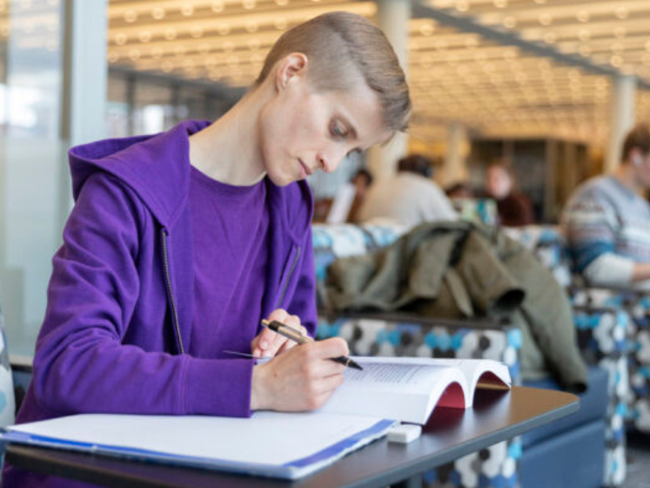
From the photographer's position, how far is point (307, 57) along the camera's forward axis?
4.70ft

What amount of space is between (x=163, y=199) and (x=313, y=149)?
0.23 m

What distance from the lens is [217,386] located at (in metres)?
1.18

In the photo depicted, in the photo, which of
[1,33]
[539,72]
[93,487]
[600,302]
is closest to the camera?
[93,487]

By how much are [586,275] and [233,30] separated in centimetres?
1046

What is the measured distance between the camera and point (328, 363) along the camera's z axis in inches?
46.5

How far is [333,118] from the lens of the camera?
1416mm

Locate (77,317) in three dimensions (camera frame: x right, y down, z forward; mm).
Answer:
(-312, 93, 1231)

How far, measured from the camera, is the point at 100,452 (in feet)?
3.38

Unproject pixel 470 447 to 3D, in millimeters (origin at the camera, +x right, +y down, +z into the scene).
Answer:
(170, 237, 1135)

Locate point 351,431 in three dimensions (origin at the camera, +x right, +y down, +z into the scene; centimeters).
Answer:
(3, 21, 110)

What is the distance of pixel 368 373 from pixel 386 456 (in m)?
0.29

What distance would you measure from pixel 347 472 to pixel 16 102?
2335 millimetres

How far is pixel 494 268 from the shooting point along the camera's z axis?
9.95 ft

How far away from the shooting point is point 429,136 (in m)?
29.4

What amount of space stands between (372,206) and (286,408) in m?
4.85

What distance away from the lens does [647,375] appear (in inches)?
170

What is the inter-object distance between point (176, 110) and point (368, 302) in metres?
16.4

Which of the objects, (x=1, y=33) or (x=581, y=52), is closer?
(x=1, y=33)

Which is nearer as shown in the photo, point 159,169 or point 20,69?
point 159,169

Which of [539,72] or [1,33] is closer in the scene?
[1,33]

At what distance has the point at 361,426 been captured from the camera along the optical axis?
3.69ft

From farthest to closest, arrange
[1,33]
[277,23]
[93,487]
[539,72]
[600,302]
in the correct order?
[539,72]
[277,23]
[600,302]
[1,33]
[93,487]
